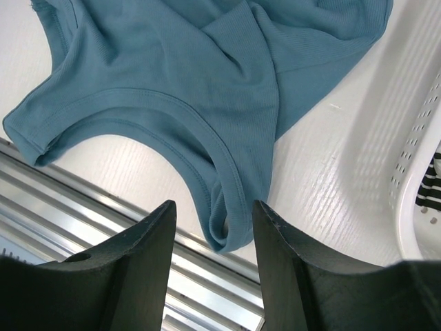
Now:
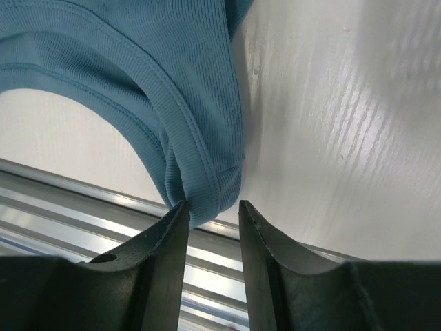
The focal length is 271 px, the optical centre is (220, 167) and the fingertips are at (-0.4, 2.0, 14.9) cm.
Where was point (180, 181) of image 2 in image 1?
[223, 221]
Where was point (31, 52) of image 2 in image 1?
[141, 118]
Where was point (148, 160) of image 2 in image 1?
[198, 203]
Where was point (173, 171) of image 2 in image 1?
[216, 213]
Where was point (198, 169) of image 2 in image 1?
[239, 215]
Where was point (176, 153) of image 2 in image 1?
[226, 202]
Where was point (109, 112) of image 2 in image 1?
[182, 167]
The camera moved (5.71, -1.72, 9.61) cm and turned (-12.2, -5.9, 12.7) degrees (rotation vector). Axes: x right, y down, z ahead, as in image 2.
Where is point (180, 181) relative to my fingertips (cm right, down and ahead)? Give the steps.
Same point in image 1: (223, 221)
Lens distortion: small
Without the rotation = (223, 221) rotated by (12.2, 5.9, -12.7) degrees = (256, 158)
Shift in x = 256 - 180 = 76 px
Pixels from centre = 256 - 220 = 36 px
Depth = (focal length * move right - pixels from centre * move ahead) / shift = (271 * 5.71 - 36 * 9.61) / 76 = (1547.41 - 345.96) / 76 = 1201.45 / 76 = 15.8 cm
Right of the camera = (x - centre x) * depth / focal length = (180 - 220) * 15.8 / 271 = -2.3 cm
Down from the camera = (y - centre y) * depth / focal length = (181 - 167) * 15.8 / 271 = 0.8 cm
Offset = (right, down, depth) - fingertips = (-2.3, 0.8, 15.8) - (-0.4, 2.0, 14.9) = (-1.9, -1.2, 0.9) cm
Between the fingers? no
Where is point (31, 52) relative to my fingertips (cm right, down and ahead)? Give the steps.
Same point in image 1: (141, 118)
Lens distortion: small
Without the rotation = (141, 118) rotated by (12.2, 5.9, -12.7) degrees = (151, 74)
Shift in x = 151 - 31 = 120 px
Pixels from centre = 151 - 220 = -69 px
Depth = (focal length * move right - pixels from centre * move ahead) / shift = (271 * 5.71 - (-69) * 9.61) / 120 = (1547.41 - (-663.09)) / 120 = 2210.5 / 120 = 18.4 cm
Right of the camera ≈ -13.0 cm
Down from the camera ≈ -8.0 cm
Offset = (right, down, depth) - fingertips = (-13.0, -8.0, 18.4) - (-0.4, 2.0, 14.9) = (-12.6, -10.0, 3.5) cm
Between the fingers? no
